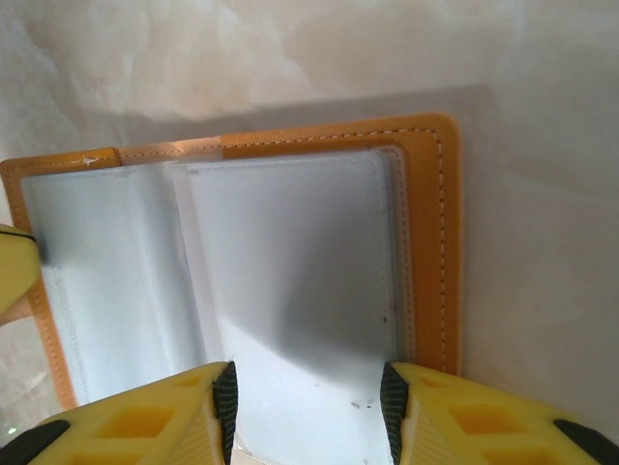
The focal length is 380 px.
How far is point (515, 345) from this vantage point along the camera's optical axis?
0.08 meters

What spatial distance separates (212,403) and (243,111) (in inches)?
2.93

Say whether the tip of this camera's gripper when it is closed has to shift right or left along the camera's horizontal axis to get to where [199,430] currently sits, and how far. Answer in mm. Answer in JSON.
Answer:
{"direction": "left", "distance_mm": 21}

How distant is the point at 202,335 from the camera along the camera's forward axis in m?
0.12

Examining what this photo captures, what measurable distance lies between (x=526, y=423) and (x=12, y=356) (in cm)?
29.0

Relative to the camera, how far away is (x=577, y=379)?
7.8 centimetres

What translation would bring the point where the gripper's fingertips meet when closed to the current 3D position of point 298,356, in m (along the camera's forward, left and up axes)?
(0.008, 0.004, 0.003)

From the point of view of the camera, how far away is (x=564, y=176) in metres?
0.07

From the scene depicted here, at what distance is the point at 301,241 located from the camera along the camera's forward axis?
9.2 centimetres

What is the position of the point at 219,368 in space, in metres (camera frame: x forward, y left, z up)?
(0.085, 0.020, -0.029)

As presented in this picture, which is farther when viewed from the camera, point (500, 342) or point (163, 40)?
point (163, 40)

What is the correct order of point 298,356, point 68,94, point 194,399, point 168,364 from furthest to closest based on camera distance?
point 68,94 > point 168,364 > point 298,356 > point 194,399

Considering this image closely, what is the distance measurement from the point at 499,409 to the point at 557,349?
0.070 feet

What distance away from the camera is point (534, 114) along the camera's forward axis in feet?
0.23

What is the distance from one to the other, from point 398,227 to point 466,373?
3.9 cm

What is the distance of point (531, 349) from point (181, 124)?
113 millimetres

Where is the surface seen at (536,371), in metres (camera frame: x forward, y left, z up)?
(0.082, -0.049, -0.029)

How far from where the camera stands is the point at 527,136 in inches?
2.87

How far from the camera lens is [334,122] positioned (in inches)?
3.65

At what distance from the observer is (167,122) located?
122 millimetres

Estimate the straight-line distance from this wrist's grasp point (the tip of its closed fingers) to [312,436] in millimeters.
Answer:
25

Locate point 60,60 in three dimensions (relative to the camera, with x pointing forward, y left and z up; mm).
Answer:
(144, 95, 67)

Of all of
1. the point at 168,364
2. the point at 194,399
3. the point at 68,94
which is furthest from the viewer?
the point at 68,94

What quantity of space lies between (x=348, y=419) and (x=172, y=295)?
2.46 inches

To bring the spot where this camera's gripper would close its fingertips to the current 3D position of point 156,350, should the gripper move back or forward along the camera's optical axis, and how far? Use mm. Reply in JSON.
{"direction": "forward", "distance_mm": 31}

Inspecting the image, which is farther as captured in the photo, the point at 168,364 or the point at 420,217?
the point at 168,364

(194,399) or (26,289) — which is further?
(26,289)
